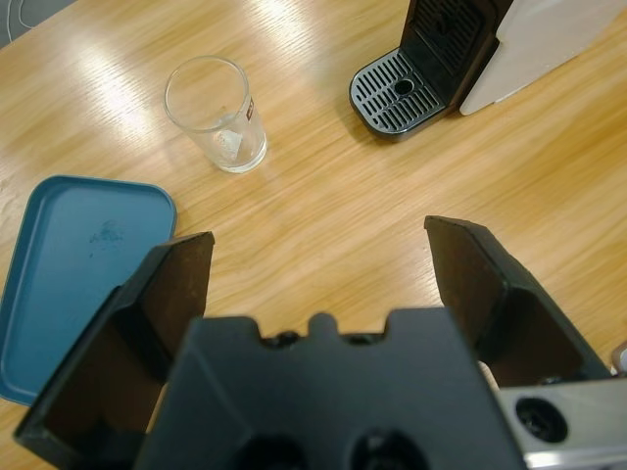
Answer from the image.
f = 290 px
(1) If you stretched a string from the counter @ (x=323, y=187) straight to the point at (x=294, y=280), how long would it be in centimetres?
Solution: Around 10.3 centimeters
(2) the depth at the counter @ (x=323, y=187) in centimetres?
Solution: Around 30.8 centimeters
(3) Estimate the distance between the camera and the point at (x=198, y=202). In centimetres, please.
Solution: Around 31.2 centimeters
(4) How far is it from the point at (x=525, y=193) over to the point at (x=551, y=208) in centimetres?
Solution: Around 2.9 centimeters
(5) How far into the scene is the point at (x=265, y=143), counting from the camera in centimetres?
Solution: Around 30.8 centimeters
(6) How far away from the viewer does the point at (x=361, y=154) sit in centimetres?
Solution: Around 31.2 centimeters
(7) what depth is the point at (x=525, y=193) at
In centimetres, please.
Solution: Around 29.7 centimeters
